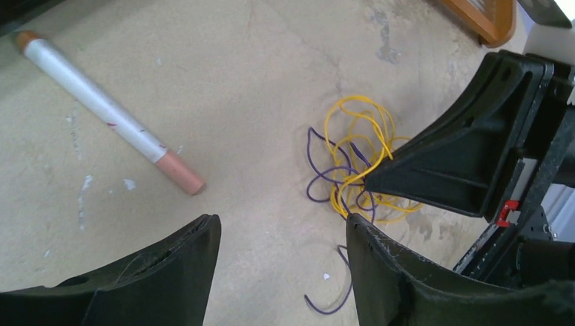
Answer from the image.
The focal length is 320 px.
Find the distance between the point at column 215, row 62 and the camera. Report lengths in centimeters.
~23.2 centimeters

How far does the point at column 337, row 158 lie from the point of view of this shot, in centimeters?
~28.1 centimeters

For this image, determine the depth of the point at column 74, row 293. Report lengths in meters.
~0.055 meters

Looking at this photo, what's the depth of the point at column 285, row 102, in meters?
~0.259 meters

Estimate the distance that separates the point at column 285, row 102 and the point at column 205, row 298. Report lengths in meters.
~0.170 meters

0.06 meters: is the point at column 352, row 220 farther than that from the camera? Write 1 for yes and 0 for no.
1

